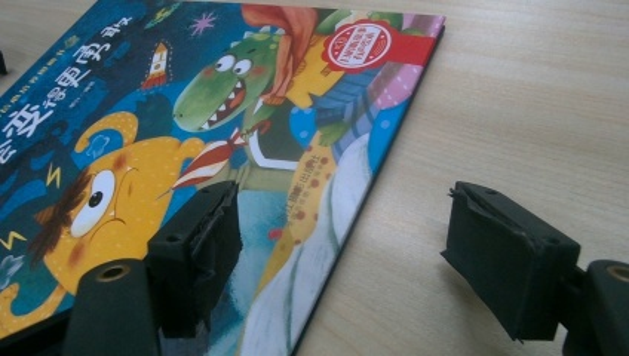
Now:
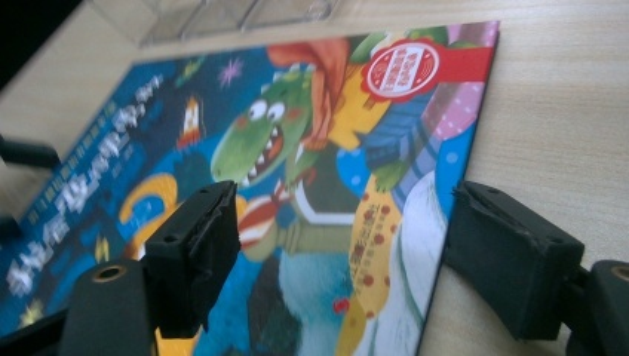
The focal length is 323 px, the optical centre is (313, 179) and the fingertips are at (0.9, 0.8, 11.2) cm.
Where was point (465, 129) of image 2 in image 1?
[400, 103]
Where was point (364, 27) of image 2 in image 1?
[334, 3]
